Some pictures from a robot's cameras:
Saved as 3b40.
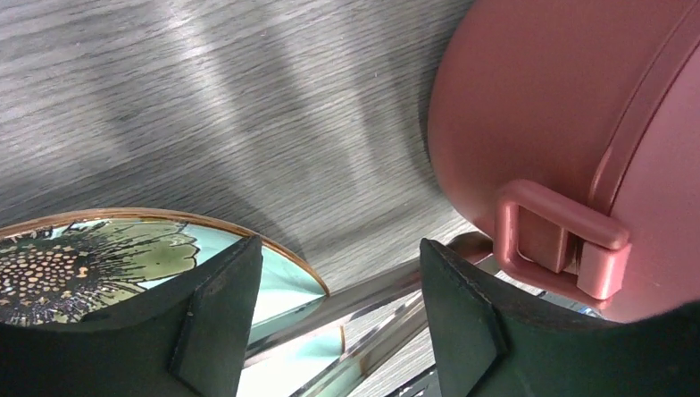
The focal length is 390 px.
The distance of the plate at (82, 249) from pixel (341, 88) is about 0.113 metres.
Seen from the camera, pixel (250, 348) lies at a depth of 0.155 metres.
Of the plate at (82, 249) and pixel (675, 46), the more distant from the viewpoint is the plate at (82, 249).
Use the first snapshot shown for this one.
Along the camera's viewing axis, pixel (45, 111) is 0.120 metres out.
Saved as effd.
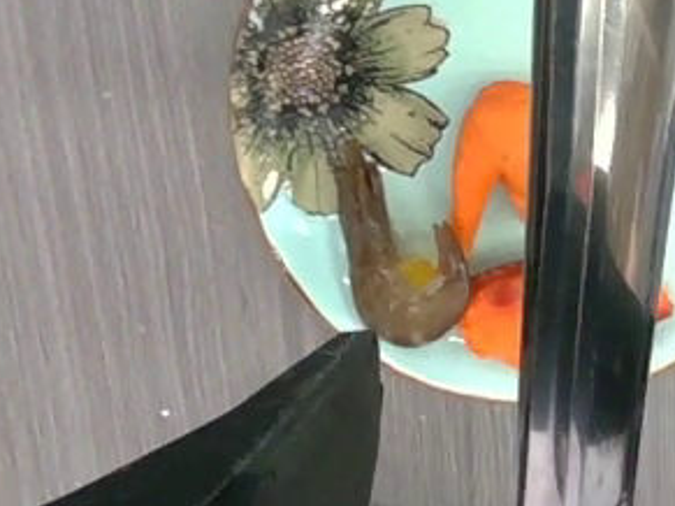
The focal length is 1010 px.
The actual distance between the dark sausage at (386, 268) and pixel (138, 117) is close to 0.113 metres.
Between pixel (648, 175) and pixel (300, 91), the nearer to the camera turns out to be pixel (648, 175).
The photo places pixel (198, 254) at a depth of 0.406 metres.
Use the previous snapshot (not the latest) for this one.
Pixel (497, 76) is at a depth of 0.141 metres.
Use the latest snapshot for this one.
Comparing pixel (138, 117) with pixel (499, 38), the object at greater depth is pixel (138, 117).
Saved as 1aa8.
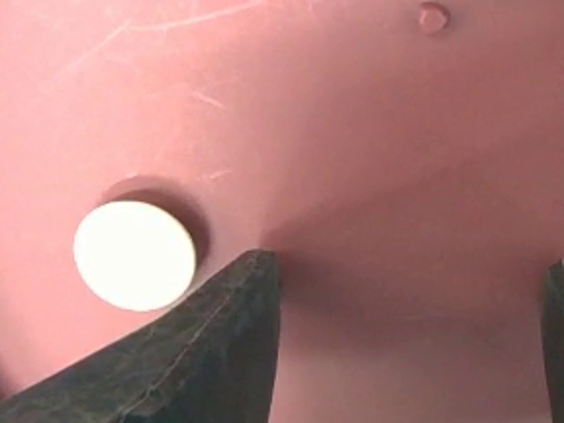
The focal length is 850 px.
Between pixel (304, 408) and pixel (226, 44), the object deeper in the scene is pixel (304, 408).
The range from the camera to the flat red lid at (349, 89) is 0.139 metres.
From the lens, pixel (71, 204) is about 0.154 metres away.
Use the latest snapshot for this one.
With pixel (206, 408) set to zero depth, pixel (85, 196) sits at 0.052 metres.
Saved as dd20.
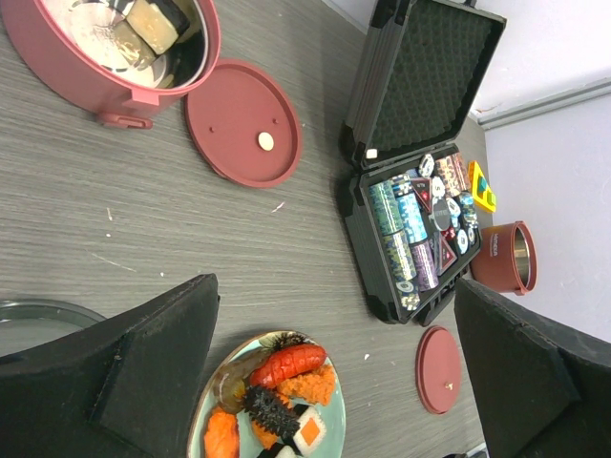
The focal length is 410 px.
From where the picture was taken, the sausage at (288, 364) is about 0.416 metres away.
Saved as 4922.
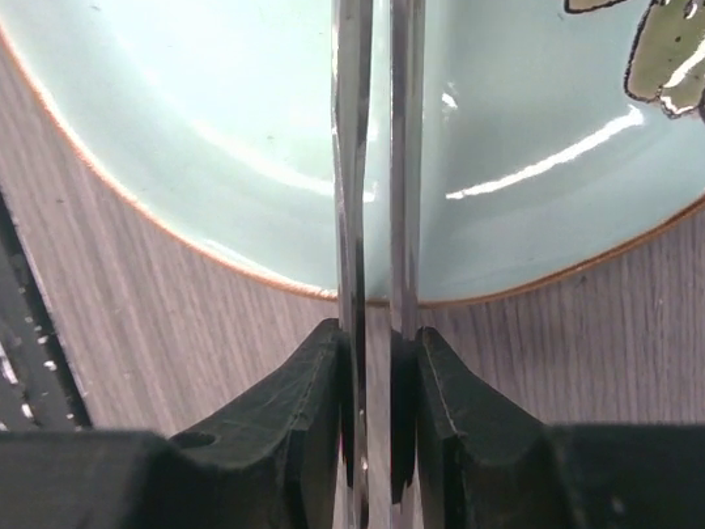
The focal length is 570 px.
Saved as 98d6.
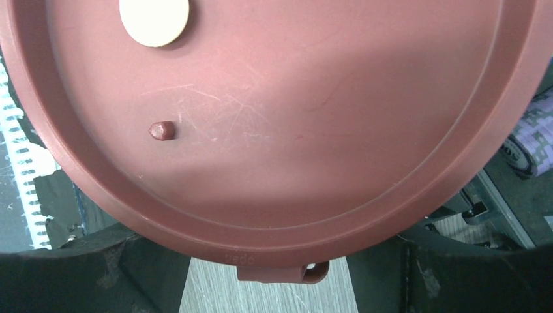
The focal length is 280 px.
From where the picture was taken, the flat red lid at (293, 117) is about 0.081 metres away.
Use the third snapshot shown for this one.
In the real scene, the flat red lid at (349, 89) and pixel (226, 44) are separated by 0.021 metres, point to point.
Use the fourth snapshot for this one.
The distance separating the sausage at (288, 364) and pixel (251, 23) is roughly 0.395 metres.
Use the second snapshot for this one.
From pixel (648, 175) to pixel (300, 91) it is 0.256 metres.
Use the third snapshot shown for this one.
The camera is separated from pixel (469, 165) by 0.139 metres.
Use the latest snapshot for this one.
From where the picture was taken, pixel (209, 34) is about 0.081 metres away.
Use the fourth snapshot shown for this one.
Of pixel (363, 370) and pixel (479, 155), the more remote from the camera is pixel (479, 155).
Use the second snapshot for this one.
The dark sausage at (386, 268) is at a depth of 0.359 metres.
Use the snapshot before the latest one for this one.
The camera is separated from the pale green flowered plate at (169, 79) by 0.141 metres.
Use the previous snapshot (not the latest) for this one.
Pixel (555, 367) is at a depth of 0.158 metres.
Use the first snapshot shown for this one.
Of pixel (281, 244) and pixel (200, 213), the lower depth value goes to pixel (200, 213).
